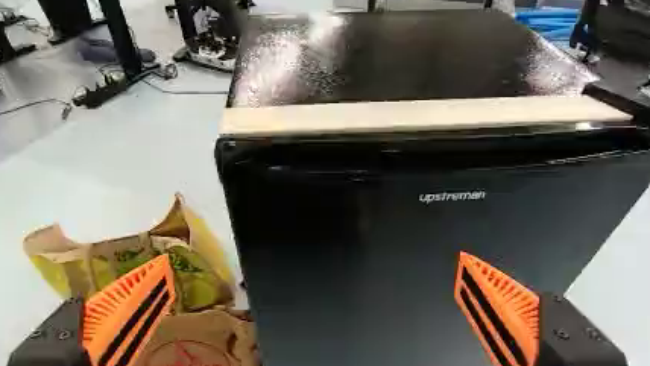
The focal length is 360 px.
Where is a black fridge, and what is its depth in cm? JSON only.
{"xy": [398, 140], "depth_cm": 33.4}
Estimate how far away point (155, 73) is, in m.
2.24
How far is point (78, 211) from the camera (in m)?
1.34
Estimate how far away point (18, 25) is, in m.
3.02
